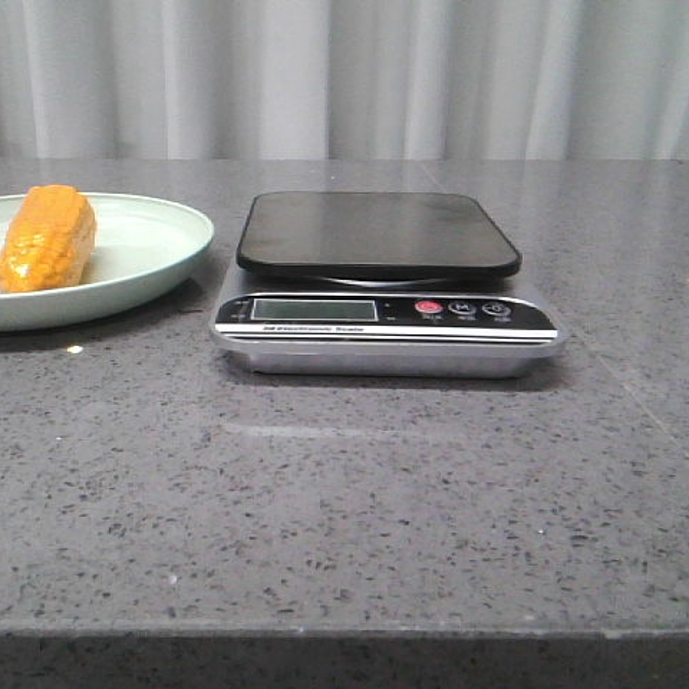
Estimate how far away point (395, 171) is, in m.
0.818
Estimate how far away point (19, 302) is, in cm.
30.6
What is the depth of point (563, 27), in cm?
71.2
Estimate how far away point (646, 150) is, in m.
0.781
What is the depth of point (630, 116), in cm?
80.1
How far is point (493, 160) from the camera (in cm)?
82.7
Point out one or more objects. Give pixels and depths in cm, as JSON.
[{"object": "silver black kitchen scale", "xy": [378, 284], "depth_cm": 33.1}]
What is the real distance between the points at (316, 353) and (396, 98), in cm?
59.3
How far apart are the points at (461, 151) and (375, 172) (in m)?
0.101
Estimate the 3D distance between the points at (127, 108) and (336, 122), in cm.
24.4
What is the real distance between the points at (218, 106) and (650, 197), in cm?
48.9
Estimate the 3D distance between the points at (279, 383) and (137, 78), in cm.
62.9
